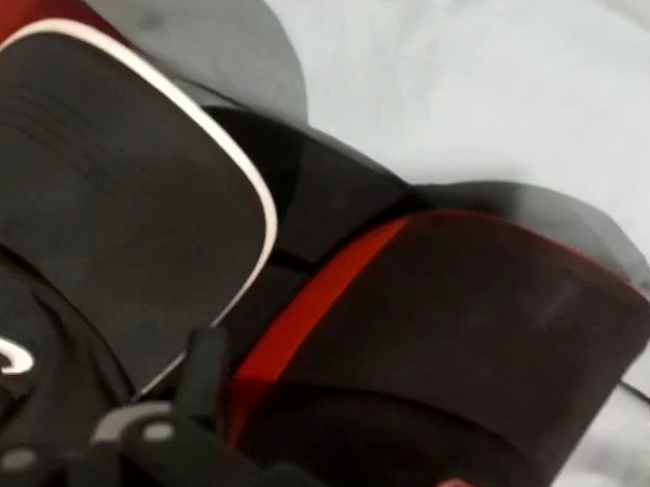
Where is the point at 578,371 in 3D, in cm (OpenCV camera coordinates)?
(8.7, 4.4, 27.3)

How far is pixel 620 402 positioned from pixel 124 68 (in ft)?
0.799

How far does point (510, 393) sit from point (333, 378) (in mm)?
58

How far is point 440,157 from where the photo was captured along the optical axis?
0.296 m

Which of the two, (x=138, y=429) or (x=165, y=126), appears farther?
(x=165, y=126)

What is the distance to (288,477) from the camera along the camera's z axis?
96mm

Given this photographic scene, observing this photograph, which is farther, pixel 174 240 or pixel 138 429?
pixel 174 240

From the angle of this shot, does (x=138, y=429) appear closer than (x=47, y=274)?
Yes

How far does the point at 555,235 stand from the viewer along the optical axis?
0.984 ft

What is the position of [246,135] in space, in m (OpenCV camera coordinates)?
(-0.031, -0.042, 0.307)

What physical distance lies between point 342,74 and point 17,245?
0.420ft

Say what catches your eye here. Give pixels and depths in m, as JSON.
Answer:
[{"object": "plain black brim", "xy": [328, 176], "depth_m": 0.303}]

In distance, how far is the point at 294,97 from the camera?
0.300 m

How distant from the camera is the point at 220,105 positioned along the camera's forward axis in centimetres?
31.0

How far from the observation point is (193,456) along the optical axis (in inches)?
4.25

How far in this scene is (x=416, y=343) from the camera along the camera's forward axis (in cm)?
25.7

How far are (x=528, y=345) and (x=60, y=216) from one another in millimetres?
159

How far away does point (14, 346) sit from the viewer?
257mm
